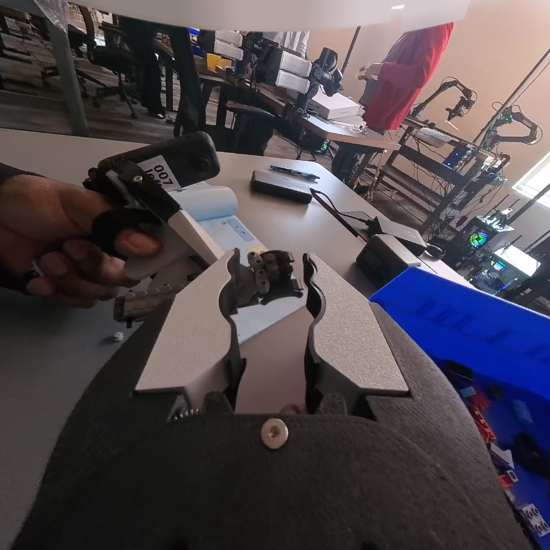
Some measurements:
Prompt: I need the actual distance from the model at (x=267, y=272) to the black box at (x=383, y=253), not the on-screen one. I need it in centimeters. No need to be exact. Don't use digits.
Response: Twenty-six centimetres.

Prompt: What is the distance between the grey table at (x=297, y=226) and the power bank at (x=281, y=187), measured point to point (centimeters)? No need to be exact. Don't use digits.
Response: Ten centimetres.

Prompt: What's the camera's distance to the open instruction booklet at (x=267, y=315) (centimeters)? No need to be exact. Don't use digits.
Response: Twenty-six centimetres.

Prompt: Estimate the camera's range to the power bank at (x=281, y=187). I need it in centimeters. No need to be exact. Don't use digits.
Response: Forty-seven centimetres.

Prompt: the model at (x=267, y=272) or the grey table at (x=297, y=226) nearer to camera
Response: The model.

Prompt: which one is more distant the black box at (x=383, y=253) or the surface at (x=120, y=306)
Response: The black box at (x=383, y=253).

